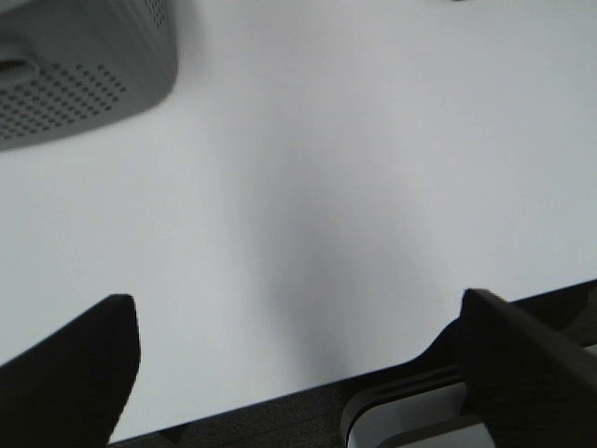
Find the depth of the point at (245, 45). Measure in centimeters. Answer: I'd estimate 43.0 centimeters.
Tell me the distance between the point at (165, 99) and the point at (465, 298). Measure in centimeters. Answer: They're about 36.3 centimeters apart.
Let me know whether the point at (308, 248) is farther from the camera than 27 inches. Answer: No
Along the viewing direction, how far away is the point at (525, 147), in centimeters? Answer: Estimated at 40.7 centimeters.
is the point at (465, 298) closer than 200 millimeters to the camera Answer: Yes
